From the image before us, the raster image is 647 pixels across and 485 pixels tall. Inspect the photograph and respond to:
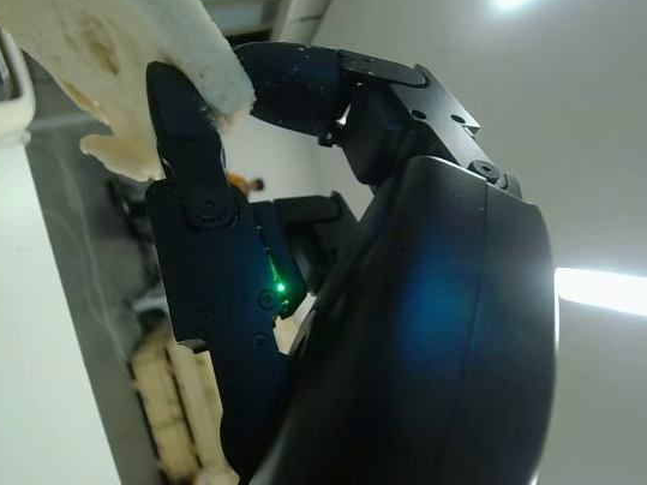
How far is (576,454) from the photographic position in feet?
8.020

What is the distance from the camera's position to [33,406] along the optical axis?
41.8cm

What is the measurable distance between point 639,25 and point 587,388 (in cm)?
194.7

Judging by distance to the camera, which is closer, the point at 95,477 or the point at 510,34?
the point at 95,477

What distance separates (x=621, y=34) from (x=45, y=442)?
239.3cm

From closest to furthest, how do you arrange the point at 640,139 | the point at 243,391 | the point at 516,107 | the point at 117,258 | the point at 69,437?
1. the point at 243,391
2. the point at 69,437
3. the point at 640,139
4. the point at 516,107
5. the point at 117,258

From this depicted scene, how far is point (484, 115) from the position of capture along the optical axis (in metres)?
2.442

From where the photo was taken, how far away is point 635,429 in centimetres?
206.4

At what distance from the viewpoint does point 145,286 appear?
3.446 m

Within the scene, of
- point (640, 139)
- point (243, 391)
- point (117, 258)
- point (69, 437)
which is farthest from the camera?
point (117, 258)

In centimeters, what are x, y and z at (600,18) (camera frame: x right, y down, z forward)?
(128.0, -103.5, 170.6)

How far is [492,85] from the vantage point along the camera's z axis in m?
2.327

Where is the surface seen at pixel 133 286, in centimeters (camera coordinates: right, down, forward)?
(-176.2, 40.7, 323.4)

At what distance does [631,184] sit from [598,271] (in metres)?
0.501

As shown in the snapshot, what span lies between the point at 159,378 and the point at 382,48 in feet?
11.219

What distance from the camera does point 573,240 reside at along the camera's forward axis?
6.975 feet

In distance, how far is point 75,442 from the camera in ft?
1.653

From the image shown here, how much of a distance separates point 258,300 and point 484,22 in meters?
2.767

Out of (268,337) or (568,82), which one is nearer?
(268,337)

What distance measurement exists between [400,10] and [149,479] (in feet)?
13.681

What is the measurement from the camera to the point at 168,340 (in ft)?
9.634

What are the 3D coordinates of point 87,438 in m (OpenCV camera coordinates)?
(-0.377, 0.313, 0.548)
